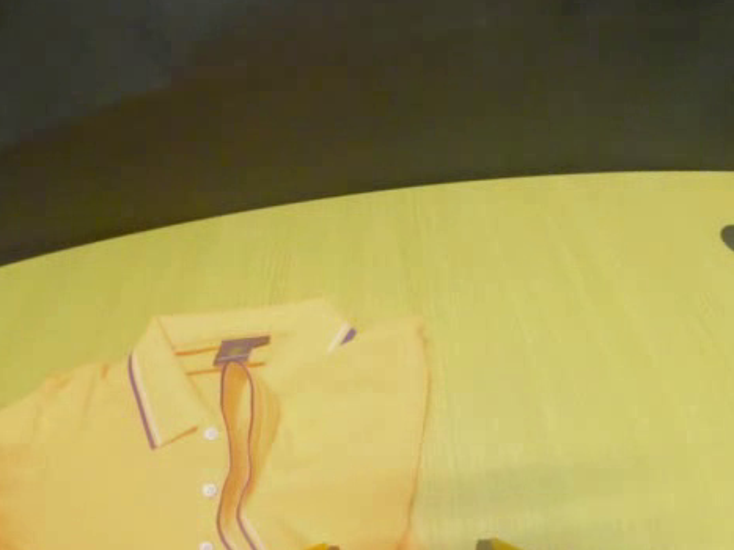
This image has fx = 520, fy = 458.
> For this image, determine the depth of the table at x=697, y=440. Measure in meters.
0.245
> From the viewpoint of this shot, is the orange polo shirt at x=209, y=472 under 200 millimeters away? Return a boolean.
false
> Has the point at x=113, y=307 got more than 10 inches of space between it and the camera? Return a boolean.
true
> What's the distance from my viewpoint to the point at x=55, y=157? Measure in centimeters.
48.3
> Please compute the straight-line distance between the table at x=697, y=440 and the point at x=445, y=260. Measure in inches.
10.7
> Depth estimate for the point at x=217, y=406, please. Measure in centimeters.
32.3
